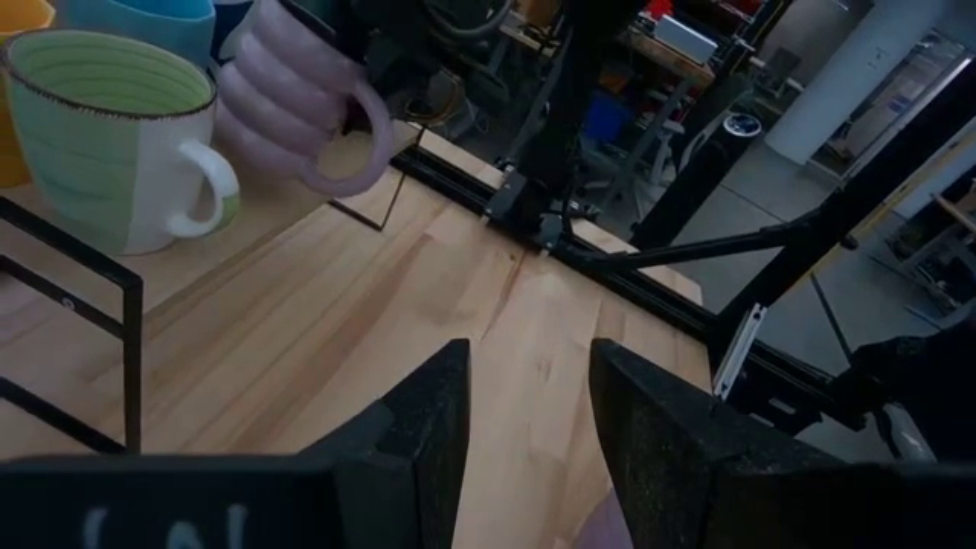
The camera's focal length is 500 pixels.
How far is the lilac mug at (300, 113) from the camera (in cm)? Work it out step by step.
Actual size ≈ 9.9 cm
Endpoints: (258, 167), (345, 56)
Size in the image = sqrt((345 - 258)^2 + (167 - 56)^2) = 141 px
Distance from the camera = focal length * actual size / size in the image = 500 * 9.9 / 141 = 35.1 cm
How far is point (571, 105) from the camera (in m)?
0.64
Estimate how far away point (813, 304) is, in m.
3.37
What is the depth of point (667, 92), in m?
2.82
